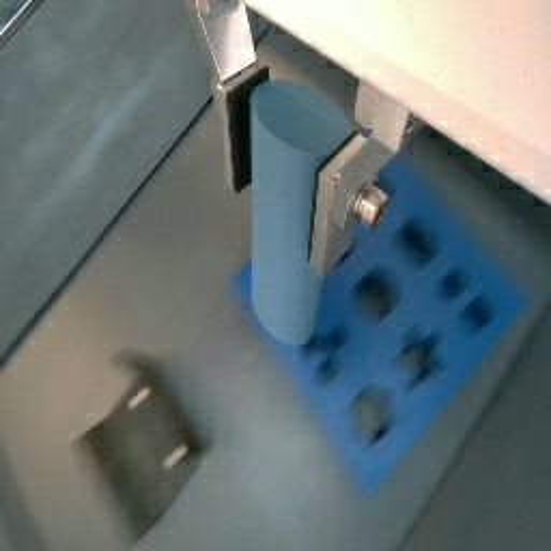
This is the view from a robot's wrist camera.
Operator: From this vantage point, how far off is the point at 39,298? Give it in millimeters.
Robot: About 489 millimeters.
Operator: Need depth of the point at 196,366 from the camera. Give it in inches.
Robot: About 17.4 inches.
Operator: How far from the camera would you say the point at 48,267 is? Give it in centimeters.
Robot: About 48.4 centimeters.
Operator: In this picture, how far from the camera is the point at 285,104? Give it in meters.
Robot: About 0.131 meters.
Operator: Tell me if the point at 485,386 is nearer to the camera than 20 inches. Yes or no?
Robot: Yes.
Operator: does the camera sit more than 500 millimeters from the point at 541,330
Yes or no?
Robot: No.
